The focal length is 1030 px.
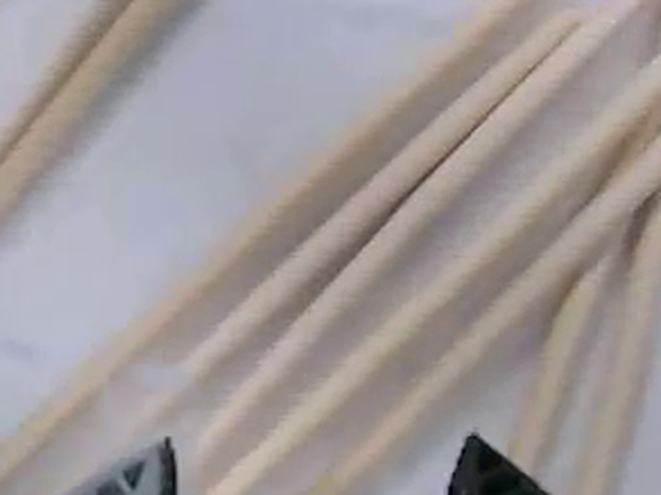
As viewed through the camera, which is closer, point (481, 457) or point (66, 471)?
point (481, 457)

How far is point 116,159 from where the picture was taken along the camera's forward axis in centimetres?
16.7

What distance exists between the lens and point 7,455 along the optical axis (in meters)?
0.18

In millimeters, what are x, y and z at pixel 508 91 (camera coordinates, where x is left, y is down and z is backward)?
(-27, -24, -164)

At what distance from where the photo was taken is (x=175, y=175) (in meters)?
0.17

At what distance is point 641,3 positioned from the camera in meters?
0.16

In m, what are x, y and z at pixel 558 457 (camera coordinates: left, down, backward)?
(-0.036, 0.034, -0.170)

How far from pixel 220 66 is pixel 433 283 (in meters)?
0.05

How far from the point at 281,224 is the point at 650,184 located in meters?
0.06

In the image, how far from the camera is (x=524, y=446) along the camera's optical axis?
17.0 centimetres

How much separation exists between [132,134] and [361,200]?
0.04 metres

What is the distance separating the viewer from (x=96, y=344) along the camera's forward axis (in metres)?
0.17

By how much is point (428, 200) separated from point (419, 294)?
0.051 feet

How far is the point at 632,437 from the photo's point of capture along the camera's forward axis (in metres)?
0.17

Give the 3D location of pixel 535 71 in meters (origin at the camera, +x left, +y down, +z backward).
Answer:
(-0.031, -0.027, -0.162)

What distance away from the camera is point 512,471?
0.13m

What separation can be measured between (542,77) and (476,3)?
0.01 meters

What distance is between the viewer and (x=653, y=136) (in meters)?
0.16

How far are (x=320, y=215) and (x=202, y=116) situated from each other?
0.03 m
